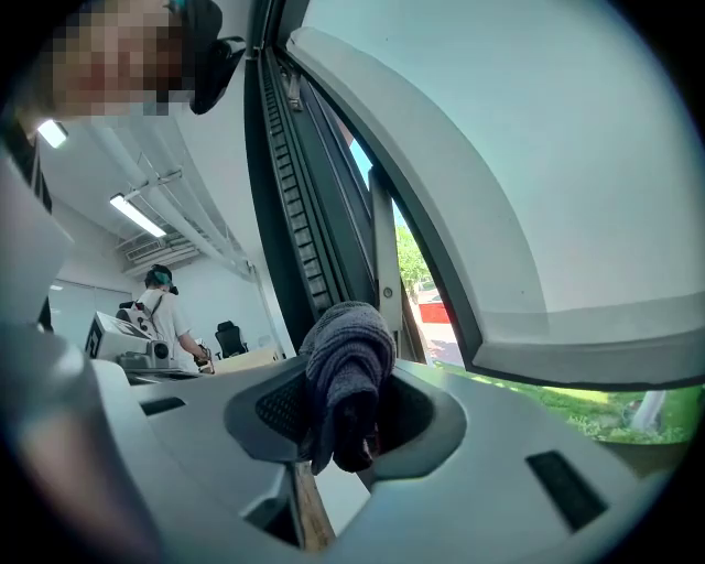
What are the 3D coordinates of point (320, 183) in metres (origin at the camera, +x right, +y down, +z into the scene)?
(-0.032, -0.096, 0.156)

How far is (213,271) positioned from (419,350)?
4.712 meters

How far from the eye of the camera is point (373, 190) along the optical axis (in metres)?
0.189

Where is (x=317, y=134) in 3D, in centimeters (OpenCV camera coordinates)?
(-4.9, -21.0, 20.0)

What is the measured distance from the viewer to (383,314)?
16.7 cm

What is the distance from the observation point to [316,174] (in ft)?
0.511

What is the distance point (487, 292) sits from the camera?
0.576 feet

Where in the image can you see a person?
(155, 316)

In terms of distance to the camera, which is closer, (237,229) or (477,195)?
(477,195)

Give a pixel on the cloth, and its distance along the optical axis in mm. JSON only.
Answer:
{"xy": [350, 358], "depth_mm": 74}

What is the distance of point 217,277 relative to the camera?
3414mm

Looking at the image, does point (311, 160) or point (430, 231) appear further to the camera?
point (430, 231)

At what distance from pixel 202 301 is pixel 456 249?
4.989 meters

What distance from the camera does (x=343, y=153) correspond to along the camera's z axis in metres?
0.224

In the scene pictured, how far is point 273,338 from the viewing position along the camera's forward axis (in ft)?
11.567

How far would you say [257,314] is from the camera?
139.63 inches

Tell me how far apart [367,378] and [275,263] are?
129 millimetres

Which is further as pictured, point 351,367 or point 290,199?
point 290,199

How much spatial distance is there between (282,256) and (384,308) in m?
0.115
